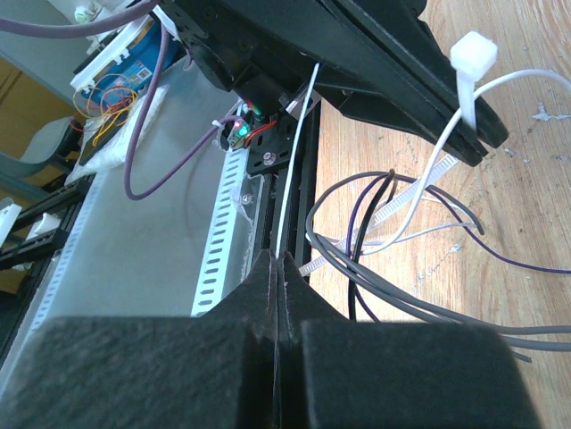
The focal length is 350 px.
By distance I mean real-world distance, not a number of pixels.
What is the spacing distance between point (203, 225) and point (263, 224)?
93 mm

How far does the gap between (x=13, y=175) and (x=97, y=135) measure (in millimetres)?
1057

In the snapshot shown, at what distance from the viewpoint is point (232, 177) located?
415 millimetres

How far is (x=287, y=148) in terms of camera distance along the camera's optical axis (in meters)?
0.367

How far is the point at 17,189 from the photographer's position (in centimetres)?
150.0

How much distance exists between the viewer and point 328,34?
110 millimetres

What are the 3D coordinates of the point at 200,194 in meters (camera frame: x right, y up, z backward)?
(-0.110, 0.028, -0.443)

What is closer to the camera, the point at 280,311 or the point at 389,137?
the point at 280,311

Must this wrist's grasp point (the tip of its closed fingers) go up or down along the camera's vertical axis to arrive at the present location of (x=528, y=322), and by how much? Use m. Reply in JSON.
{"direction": "down", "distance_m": 0.041}

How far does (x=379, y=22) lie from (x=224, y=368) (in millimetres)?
107

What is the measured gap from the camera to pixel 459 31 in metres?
0.323

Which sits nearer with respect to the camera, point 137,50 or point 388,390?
point 388,390

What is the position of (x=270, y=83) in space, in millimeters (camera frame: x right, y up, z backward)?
(-18, 142, -373)

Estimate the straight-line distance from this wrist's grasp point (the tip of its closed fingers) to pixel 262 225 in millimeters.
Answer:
199

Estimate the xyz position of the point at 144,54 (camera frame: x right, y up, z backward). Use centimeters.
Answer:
(-29.3, 33.0, -70.9)

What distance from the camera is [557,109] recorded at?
238mm

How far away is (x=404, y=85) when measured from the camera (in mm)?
106

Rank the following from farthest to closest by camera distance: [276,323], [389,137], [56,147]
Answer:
[56,147], [389,137], [276,323]

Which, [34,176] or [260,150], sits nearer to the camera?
[260,150]

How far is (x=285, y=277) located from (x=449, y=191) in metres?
0.193

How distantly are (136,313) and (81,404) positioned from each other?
16.24 inches

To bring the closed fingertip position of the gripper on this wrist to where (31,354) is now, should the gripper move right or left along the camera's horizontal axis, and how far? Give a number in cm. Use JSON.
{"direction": "left", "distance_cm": 1.7}

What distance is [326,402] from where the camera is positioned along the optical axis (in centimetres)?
3.0

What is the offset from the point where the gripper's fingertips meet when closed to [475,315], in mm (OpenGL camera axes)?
(119, -41, -60)

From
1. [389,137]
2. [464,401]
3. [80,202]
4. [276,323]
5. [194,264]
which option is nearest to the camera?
[464,401]

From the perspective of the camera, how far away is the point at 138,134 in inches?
13.09

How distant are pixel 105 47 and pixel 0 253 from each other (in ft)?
1.656
